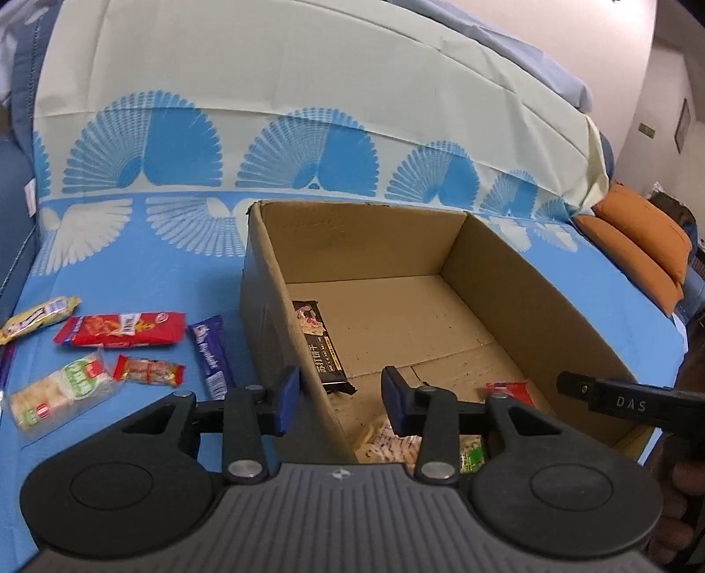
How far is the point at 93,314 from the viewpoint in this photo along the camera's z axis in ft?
0.905

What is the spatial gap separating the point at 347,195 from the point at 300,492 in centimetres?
59.8

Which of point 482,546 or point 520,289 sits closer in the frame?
point 482,546

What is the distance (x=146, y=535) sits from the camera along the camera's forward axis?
0.037 metres

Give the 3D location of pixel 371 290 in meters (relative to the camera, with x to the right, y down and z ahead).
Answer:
(0.032, -0.005, 0.391)

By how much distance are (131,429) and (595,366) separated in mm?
362

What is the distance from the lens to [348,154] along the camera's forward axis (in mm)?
564

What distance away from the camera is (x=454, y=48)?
527 mm

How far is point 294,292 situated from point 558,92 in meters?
1.039

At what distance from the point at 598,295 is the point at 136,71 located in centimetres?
103.1

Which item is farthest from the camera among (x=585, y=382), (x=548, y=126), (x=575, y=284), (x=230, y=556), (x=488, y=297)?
(x=548, y=126)

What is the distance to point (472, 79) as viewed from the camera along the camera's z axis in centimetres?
58.1

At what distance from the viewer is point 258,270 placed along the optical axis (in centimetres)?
23.2

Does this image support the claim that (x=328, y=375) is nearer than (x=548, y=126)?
Yes

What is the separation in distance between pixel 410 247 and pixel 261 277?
223 millimetres

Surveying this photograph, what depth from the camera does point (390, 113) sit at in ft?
1.815

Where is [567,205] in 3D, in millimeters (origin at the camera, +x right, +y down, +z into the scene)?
(802, -320, 951)

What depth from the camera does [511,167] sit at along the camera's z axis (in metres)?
0.754

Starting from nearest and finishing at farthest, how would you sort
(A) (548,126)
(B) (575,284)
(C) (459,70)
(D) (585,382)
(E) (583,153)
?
1. (D) (585,382)
2. (C) (459,70)
3. (B) (575,284)
4. (A) (548,126)
5. (E) (583,153)

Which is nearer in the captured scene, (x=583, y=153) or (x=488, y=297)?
(x=488, y=297)

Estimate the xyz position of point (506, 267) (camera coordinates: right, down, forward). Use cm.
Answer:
(19.1, -3.1, 35.3)

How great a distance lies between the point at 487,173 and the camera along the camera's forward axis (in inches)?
28.71

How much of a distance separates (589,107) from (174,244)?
138.2cm
